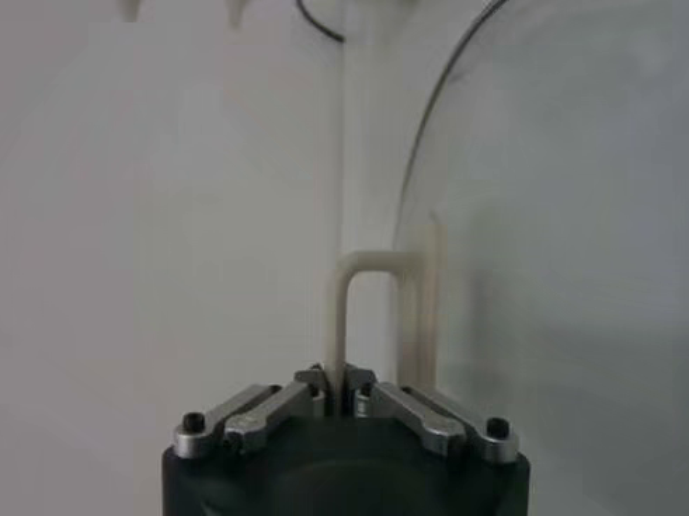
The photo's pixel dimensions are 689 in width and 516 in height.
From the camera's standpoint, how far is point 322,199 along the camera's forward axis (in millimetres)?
552

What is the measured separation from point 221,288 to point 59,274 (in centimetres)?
18.1

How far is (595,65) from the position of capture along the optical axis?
165 millimetres

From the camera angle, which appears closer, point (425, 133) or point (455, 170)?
point (455, 170)

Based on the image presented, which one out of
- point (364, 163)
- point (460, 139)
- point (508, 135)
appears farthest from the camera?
point (364, 163)

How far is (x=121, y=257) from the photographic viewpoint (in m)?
0.51

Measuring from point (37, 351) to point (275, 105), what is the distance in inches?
15.38

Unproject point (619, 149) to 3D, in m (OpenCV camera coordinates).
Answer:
(0.089, -0.035, 0.154)

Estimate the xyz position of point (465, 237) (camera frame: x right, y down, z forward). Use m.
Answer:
(0.066, -0.011, 0.261)

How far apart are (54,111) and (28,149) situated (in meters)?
0.05

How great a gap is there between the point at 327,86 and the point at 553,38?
0.41m

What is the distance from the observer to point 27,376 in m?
0.48

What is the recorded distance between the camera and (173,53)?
0.54 metres

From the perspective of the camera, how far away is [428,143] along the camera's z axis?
300mm

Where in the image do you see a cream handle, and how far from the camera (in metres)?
[372, 300], 0.406 metres

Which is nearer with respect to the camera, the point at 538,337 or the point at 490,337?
the point at 538,337

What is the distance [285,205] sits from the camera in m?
0.55

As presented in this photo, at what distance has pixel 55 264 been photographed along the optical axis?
1.631 feet
